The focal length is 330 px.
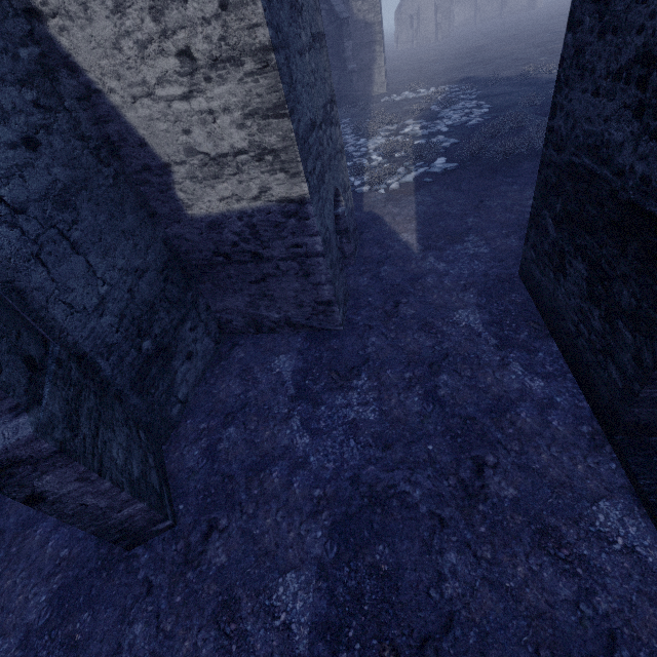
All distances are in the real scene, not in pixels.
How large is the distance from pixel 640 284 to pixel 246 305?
5.39m

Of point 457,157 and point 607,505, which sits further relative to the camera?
point 457,157

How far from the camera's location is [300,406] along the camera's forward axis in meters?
5.10

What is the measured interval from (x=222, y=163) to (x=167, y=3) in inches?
60.8

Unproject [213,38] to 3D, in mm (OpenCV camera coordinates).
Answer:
(-1234, -3098, 3510)

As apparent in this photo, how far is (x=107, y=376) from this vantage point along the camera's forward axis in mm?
4203

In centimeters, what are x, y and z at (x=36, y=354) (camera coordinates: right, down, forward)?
(-288, 26, 324)

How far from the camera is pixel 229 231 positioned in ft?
16.8

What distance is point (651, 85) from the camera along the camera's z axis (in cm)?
270

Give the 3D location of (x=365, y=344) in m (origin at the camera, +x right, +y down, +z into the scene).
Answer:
(0.66, 0.28, 5.79)

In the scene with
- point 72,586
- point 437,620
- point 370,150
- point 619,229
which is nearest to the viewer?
point 437,620

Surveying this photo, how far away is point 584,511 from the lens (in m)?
3.36

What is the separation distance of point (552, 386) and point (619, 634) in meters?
2.55

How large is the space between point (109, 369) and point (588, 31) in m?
6.79

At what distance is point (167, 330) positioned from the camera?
206 inches

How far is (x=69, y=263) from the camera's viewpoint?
382 centimetres

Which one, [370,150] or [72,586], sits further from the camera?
[370,150]

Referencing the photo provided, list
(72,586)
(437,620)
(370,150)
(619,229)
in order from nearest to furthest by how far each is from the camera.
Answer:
1. (437,620)
2. (619,229)
3. (72,586)
4. (370,150)

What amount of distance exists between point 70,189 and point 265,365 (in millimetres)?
3631

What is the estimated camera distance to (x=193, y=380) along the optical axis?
19.0 ft

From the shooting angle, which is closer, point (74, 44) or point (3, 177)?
point (3, 177)

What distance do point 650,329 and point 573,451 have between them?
1.65 metres

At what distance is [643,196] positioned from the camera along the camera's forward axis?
2.88m
